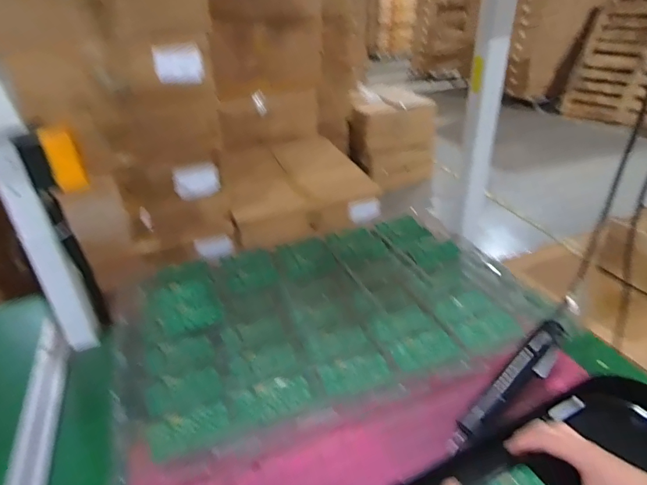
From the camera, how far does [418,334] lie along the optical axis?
0.667 meters

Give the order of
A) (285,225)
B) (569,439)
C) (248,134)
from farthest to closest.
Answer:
(248,134)
(285,225)
(569,439)

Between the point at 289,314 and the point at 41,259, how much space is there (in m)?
0.379

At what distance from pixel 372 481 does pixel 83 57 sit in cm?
98.7

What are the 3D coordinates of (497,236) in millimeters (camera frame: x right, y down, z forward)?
(982, -34, 2451)

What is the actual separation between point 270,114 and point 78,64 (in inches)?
38.71

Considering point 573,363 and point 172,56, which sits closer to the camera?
point 573,363

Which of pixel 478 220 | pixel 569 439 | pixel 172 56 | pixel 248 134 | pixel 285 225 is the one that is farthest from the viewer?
pixel 478 220

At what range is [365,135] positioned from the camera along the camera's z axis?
2662 millimetres

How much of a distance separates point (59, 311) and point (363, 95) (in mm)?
2442

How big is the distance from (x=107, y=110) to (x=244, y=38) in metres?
0.714

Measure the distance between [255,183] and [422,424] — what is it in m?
1.165

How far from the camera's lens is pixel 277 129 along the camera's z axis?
6.403ft

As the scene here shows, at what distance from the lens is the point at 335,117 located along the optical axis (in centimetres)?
237.5

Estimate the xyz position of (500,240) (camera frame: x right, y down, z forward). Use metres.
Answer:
(0.994, -0.011, 2.448)

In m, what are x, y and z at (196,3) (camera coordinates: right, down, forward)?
(-0.288, -0.541, 0.983)

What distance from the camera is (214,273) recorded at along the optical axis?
816mm

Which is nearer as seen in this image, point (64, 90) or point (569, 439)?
point (569, 439)

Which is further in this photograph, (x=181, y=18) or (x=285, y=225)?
(x=285, y=225)

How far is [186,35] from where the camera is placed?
1.020 metres

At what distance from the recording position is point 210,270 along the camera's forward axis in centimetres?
82.9

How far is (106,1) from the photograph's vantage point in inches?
35.52

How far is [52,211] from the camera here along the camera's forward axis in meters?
0.612
